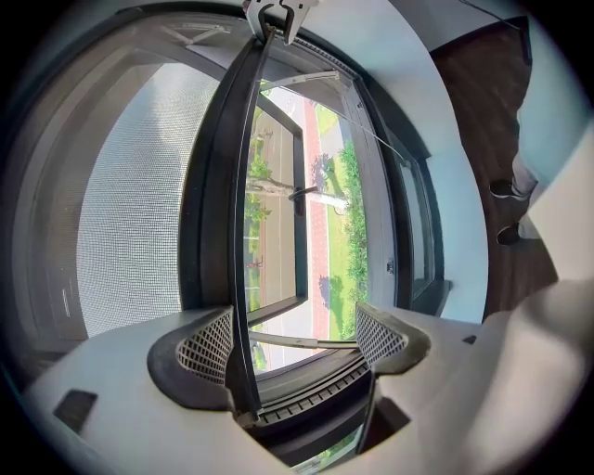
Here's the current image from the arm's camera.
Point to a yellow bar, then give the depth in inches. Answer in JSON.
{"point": null, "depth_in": null}
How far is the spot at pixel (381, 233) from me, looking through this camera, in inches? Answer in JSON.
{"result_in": 12.0}
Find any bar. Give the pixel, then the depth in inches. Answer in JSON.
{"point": [224, 186], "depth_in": 3.9}
